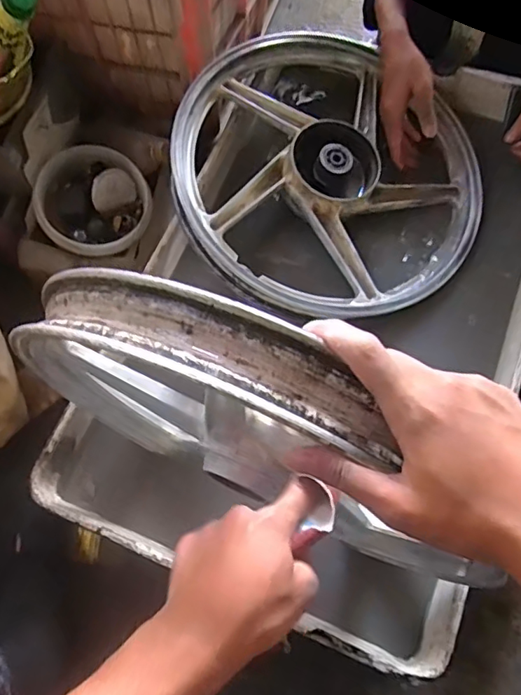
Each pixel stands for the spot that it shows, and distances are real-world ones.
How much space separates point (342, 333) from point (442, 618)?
0.41 metres

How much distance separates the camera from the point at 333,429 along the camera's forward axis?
0.29 meters

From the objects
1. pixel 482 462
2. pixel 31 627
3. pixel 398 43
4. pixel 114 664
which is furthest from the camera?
pixel 398 43

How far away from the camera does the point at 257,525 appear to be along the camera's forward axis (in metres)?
0.34

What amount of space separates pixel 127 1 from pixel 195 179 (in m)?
0.24

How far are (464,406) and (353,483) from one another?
0.219 ft

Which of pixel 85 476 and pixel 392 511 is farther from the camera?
pixel 85 476

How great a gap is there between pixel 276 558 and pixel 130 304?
180 millimetres

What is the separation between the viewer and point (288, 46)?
0.81 meters

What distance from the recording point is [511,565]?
0.769ft

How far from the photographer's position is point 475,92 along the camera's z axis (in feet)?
2.65

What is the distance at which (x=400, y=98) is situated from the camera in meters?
0.73

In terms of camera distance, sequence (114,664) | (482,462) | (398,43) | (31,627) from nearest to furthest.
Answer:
(482,462), (114,664), (31,627), (398,43)

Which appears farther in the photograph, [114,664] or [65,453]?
[65,453]

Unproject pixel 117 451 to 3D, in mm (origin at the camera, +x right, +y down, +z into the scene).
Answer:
(-189, 138, 715)

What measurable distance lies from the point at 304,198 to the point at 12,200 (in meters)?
0.40

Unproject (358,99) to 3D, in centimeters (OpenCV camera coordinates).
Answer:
(14.9, -37.8, 82.0)

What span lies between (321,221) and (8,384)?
0.48m

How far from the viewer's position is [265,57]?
808 millimetres

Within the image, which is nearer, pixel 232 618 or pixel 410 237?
pixel 232 618

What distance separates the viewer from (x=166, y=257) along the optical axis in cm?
74.4

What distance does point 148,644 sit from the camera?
288 millimetres

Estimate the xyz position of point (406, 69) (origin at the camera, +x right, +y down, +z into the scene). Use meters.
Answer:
(0.191, -0.363, 0.702)
